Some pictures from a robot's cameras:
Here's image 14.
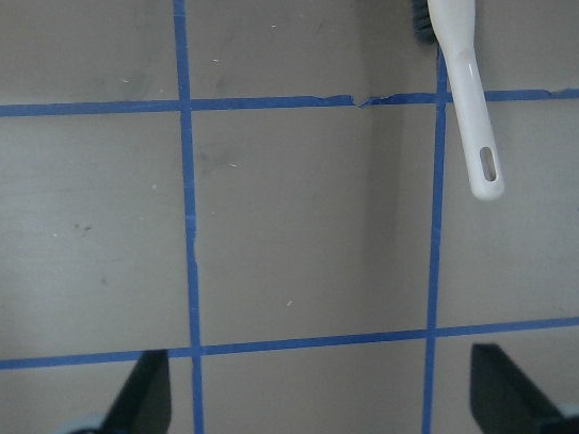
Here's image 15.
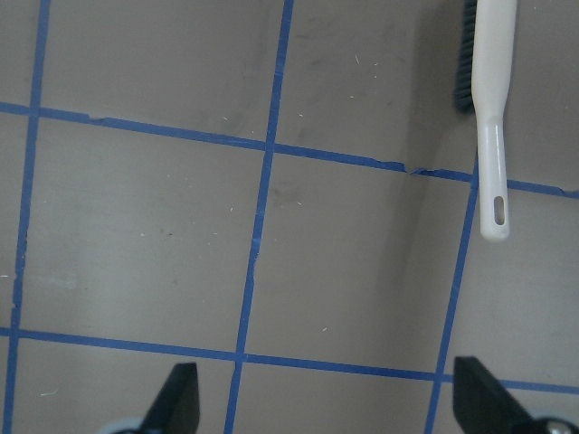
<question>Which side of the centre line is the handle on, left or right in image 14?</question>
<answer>Right</answer>
